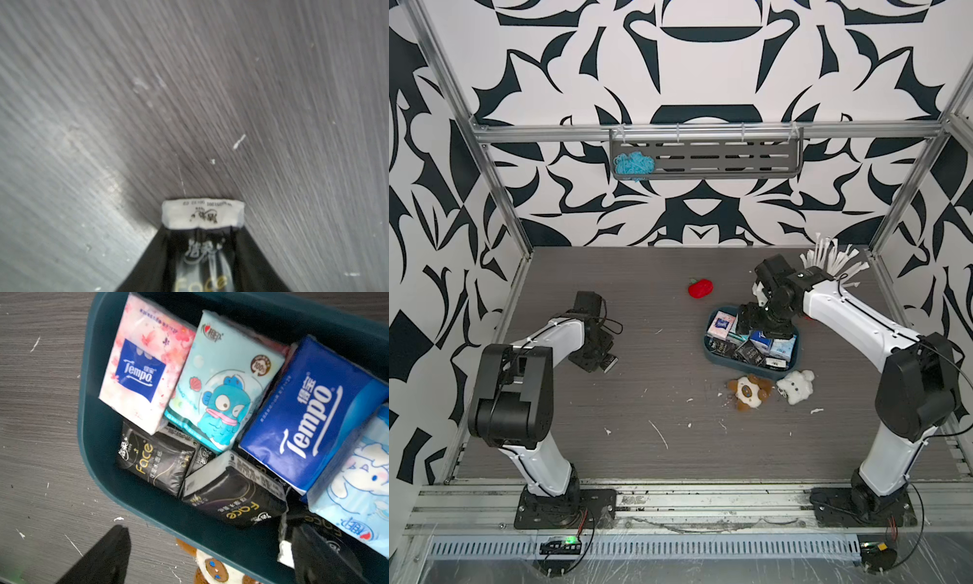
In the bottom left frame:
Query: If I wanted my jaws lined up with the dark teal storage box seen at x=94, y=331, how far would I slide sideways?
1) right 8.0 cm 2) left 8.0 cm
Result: 2
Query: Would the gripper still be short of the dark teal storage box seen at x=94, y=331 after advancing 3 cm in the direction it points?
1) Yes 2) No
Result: 1
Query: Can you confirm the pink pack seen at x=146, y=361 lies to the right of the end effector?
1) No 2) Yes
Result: 1
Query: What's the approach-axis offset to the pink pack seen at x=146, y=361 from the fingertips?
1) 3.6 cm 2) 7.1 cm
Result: 2
